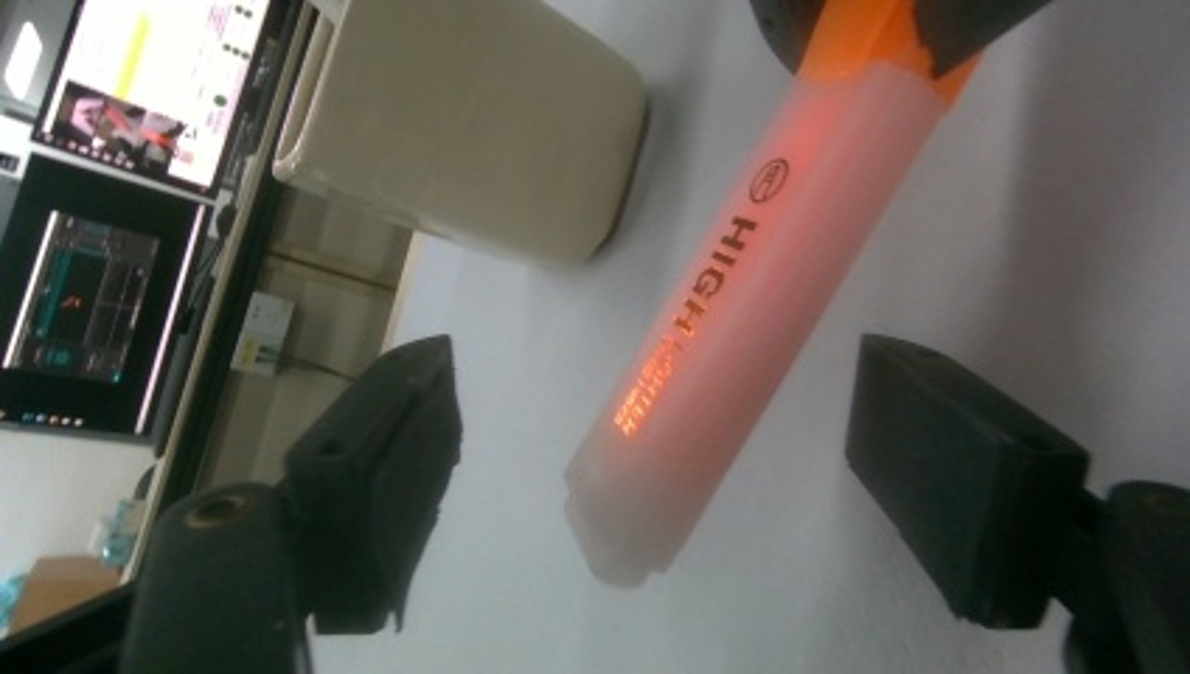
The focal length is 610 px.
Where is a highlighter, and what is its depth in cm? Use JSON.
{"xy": [865, 105], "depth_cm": 8.4}
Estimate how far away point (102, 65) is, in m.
1.838
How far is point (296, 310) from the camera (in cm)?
138.9
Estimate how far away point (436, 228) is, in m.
0.215
